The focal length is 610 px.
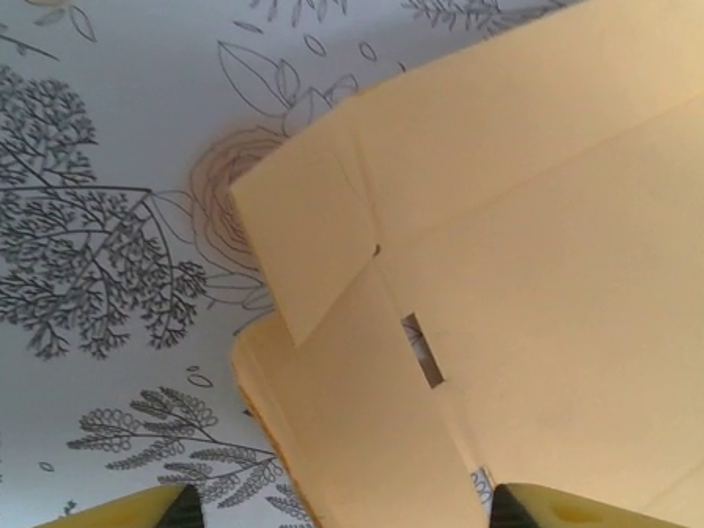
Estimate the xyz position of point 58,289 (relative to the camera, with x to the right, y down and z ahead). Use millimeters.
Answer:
(-70, 6, 145)

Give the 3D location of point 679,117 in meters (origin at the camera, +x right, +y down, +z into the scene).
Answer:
(0.101, -0.045, 0.192)

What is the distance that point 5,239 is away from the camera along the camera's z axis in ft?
0.47

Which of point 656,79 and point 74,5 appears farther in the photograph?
point 656,79

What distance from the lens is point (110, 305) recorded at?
5.79 inches

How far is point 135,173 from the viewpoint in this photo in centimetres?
15.5

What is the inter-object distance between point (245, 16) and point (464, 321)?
103 millimetres

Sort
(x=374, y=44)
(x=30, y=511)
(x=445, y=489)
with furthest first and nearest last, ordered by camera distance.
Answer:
(x=374, y=44)
(x=445, y=489)
(x=30, y=511)

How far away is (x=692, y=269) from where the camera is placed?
195 millimetres

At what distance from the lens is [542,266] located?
0.17m

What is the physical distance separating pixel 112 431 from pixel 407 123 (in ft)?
0.34

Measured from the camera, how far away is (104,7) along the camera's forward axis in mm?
160

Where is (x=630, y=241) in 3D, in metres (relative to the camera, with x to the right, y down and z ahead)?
(0.084, -0.007, 0.186)

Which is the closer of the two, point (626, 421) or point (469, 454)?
point (469, 454)

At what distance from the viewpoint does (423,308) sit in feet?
0.53

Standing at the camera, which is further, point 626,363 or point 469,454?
point 626,363

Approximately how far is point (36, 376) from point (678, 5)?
0.20m

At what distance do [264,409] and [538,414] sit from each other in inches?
3.08

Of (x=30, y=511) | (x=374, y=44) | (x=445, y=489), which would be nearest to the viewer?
(x=30, y=511)

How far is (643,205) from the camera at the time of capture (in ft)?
0.61

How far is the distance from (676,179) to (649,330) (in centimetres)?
4.7

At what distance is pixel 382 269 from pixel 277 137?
47 mm

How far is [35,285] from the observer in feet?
0.47
